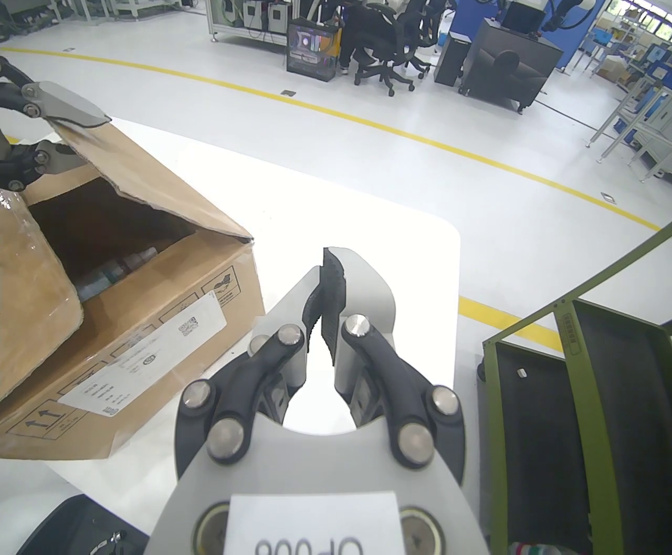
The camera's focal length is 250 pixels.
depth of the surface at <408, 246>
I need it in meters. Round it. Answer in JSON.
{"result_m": 0.5}
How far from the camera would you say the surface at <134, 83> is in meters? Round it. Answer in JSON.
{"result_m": 2.1}
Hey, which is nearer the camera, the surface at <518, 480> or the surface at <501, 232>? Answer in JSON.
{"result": "surface at <518, 480>"}
